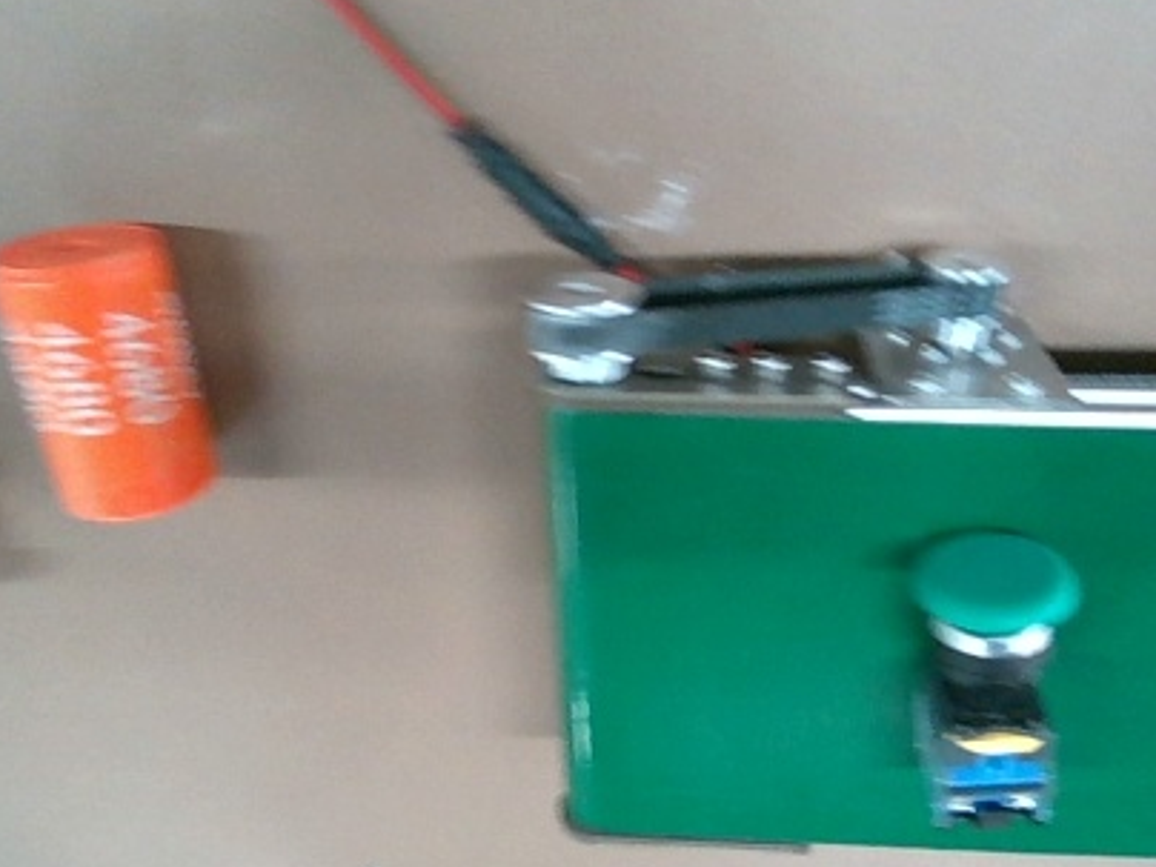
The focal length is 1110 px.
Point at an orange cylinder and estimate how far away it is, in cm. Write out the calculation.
Location: (84, 296)
Edges: (67, 230), (139, 516)
Size in the image = sqrt((139 - 67)^2 + (516 - 230)^2) = 295 px
Real size ≈ 8.6 cm
Depth = focal length * real size / size in the image = 1110 * 8.6 / 295 = 32.4 cm
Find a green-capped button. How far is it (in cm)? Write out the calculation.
Location: (982, 582)
Edges: (914, 583), (1077, 583)
Size in the image = 1077 - 914 = 163 px
Real size ≈ 4.2 cm
Depth = focal length * real size / size in the image = 1110 * 4.2 / 163 = 28.6 cm
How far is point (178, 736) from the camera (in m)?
0.441
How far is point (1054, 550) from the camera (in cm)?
29.1
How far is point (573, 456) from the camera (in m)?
0.290
